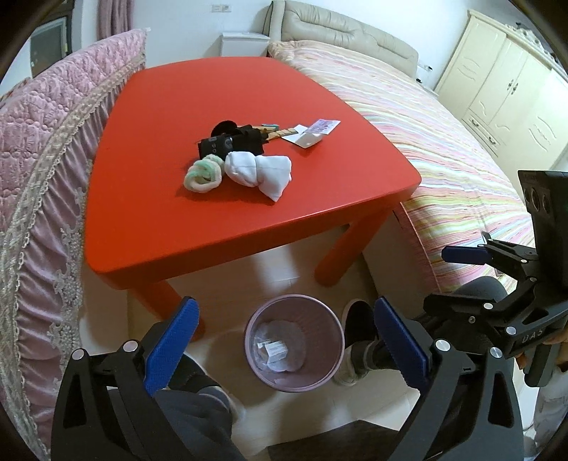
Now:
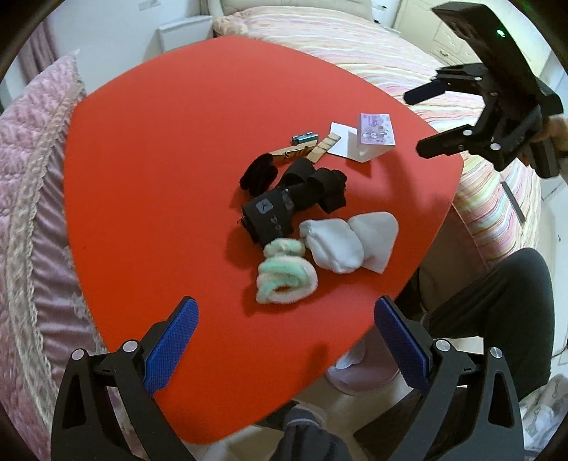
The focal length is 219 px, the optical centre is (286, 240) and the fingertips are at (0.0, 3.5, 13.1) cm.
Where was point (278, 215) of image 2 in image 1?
[217, 144]
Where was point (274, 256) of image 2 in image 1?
[203, 161]
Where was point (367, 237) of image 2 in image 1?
[262, 163]
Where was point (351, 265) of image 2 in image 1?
[247, 178]
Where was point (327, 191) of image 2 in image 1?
[250, 139]
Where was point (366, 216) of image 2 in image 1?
[271, 156]
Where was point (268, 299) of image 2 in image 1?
[190, 184]
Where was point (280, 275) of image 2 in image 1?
[200, 167]
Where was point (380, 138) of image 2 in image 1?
[319, 130]
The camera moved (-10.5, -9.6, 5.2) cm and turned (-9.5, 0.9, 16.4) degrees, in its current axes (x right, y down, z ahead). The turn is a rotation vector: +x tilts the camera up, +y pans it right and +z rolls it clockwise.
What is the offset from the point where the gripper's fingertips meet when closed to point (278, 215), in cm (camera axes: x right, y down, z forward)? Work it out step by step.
Match in image 1: (217, 144)
Lens distortion: too large to triangulate
Estimated depth ≈ 14.3 cm
Right of the camera = (x - centre x) × depth / focal length = (278 - 286) × 14.3 / 219 = -0.5 cm
Down from the camera = (y - centre y) × depth / focal length = (215 - 240) × 14.3 / 219 = -1.6 cm
From the fingertips = (right, down, depth) - fingertips = (-0.5, -1.6, 14.3) - (0.0, 3.5, 13.1) = (-0.5, -5.1, 1.2) cm
If I closed now, would that point be between the fingertips? no
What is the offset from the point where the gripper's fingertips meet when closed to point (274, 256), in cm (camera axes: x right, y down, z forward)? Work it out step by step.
Match in image 1: (203, 161)
Lens distortion: too large to triangulate
Estimated depth ≈ 13.6 cm
Right of the camera = (x - centre x) × depth / focal length = (274 - 286) × 13.6 / 219 = -0.7 cm
Down from the camera = (y - centre y) × depth / focal length = (256 - 240) × 13.6 / 219 = 1.0 cm
From the fingertips = (right, down, depth) - fingertips = (-0.7, 1.0, 13.6) - (0.0, 3.5, 13.1) = (-0.7, -2.5, 0.5) cm
If I closed now, would that point be between the fingertips? no
